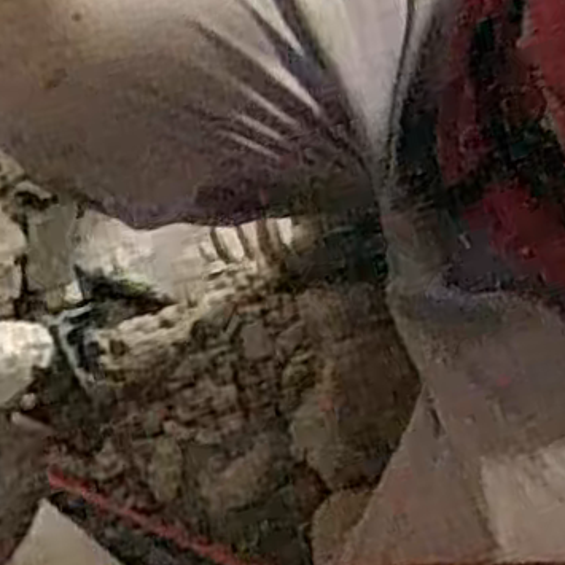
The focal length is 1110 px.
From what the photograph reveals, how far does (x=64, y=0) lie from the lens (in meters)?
0.494

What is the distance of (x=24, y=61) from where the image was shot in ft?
1.607

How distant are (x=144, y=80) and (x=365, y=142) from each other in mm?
114

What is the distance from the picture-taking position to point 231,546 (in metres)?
0.818

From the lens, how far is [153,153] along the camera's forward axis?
0.513m

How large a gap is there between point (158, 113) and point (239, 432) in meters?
0.388

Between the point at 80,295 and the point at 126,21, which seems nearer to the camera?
the point at 126,21

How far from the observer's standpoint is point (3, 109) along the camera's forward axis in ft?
1.611

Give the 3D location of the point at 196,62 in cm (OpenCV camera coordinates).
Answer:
(-4.0, -10.2, 50.6)

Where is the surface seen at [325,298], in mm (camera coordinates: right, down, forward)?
(33, 12, 860)

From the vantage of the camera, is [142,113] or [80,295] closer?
[142,113]

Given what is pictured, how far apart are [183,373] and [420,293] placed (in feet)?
1.154

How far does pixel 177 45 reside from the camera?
19.78 inches

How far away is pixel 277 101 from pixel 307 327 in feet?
1.180

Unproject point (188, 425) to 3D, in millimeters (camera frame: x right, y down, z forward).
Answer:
(-71, 108, 844)

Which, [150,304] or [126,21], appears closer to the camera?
[126,21]

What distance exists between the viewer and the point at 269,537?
819mm

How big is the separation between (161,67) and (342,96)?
0.294ft

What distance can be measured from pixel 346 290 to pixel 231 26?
1.251 feet

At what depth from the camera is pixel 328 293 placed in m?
0.860

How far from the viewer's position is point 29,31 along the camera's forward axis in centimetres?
49.0
